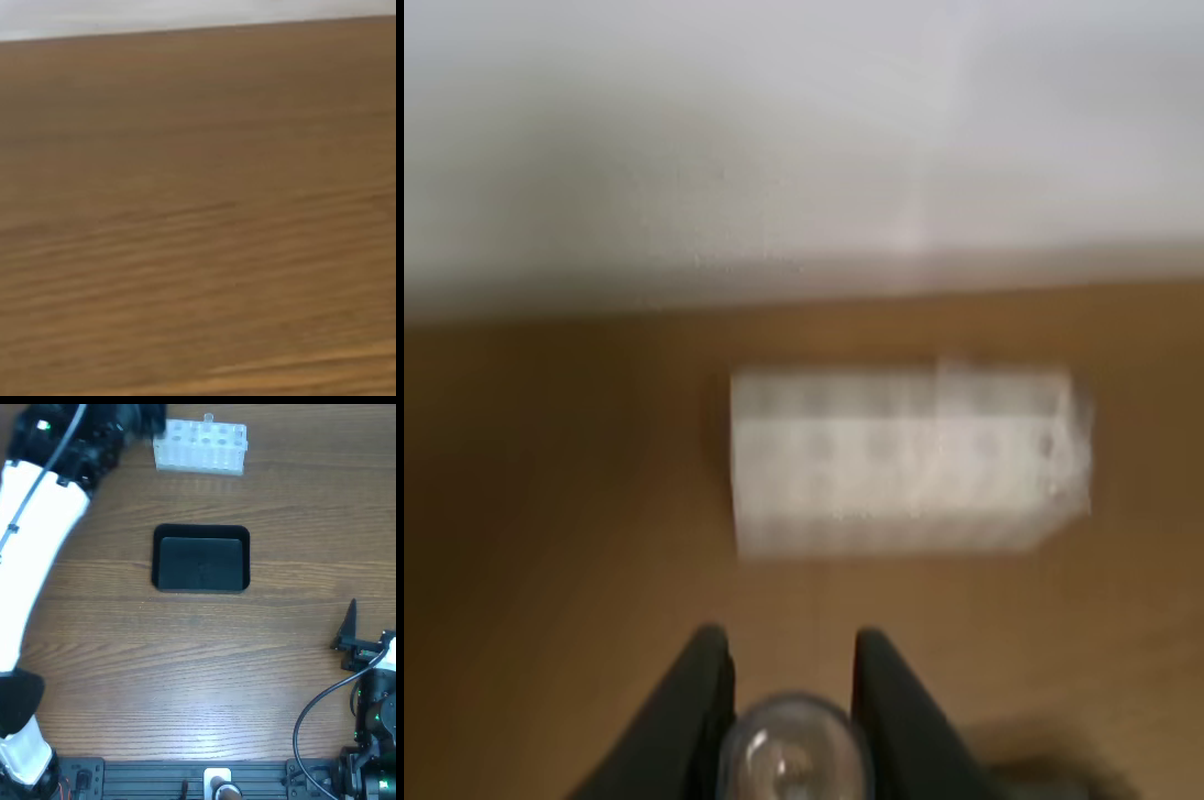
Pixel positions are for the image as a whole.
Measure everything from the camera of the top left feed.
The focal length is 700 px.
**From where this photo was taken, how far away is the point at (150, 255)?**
Roughly 38.2 centimetres from the viewpoint.

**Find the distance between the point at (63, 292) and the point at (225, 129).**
Straight line: 17.1 centimetres.

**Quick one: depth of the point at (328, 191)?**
Close to 41.8 centimetres.

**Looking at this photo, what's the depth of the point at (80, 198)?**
Estimated at 43.0 centimetres.

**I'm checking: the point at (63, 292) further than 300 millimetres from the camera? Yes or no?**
yes

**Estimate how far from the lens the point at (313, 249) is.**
Close to 37.6 centimetres.

